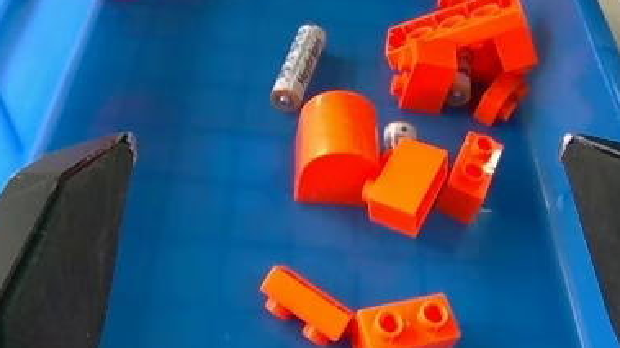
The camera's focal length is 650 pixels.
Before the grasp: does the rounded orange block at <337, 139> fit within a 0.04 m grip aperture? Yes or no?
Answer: Yes.
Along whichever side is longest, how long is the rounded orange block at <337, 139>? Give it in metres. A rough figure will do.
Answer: 0.04 m.
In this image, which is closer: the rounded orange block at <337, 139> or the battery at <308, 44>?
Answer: The rounded orange block.
